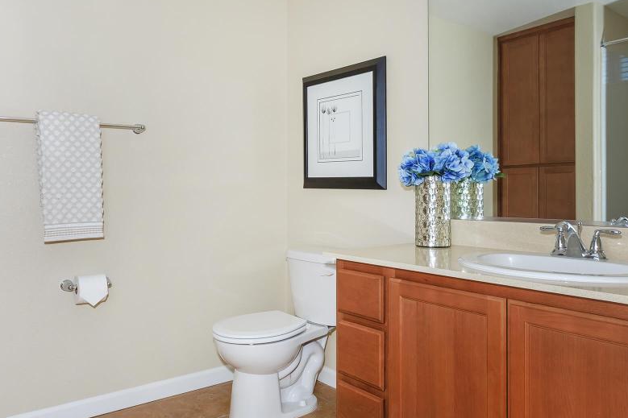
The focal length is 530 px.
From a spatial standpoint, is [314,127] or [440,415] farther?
[314,127]

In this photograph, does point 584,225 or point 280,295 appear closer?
point 584,225

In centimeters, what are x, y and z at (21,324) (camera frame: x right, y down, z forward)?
(-128, 51, 225)

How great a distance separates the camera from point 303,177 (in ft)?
9.85

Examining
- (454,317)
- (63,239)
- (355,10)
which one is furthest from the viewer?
(355,10)

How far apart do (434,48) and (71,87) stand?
1608 mm

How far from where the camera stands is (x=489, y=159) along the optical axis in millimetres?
2050

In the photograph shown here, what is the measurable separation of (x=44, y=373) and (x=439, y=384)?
69.3 inches

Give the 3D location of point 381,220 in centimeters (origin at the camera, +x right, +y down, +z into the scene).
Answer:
(32, 6, 253)

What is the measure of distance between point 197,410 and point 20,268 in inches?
41.0

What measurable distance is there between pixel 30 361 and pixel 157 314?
607mm

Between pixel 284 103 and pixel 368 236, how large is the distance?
40.3 inches

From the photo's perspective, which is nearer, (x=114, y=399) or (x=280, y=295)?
(x=114, y=399)

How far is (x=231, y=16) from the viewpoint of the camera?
2923mm

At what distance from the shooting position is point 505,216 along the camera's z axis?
79.9 inches

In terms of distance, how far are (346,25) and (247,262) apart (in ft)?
4.46

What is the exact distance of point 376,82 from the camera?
2.52 m

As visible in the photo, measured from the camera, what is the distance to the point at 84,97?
2.43 metres

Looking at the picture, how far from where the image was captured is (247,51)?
2.99m

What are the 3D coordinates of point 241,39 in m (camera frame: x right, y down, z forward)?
(-0.40, -0.93, 2.97)

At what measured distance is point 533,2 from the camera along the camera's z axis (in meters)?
1.96

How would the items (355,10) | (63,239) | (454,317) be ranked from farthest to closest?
(355,10) → (63,239) → (454,317)

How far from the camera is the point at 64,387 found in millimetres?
2369
